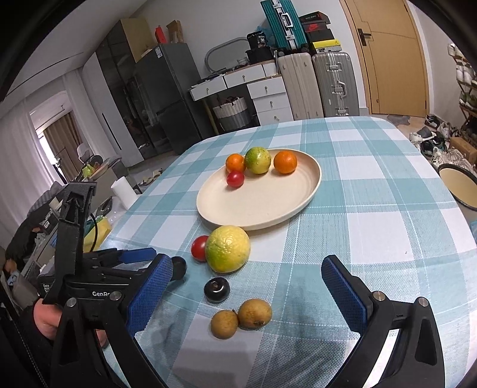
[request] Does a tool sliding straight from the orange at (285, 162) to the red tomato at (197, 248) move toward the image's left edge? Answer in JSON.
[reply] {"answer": "yes"}
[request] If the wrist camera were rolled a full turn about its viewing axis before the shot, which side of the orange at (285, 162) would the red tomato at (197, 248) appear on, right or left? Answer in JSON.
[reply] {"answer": "left"}
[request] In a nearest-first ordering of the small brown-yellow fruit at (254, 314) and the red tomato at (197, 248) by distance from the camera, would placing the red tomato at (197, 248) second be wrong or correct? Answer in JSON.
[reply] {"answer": "correct"}
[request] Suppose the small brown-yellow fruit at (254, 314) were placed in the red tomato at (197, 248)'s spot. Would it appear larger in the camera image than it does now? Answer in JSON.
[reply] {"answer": "no"}
